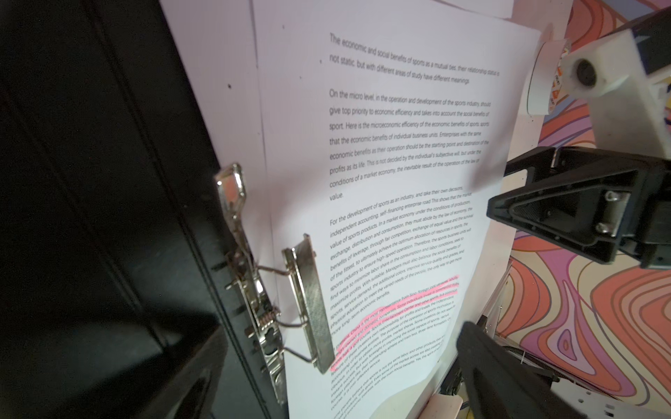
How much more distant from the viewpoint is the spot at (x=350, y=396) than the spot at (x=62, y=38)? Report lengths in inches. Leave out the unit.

5.3

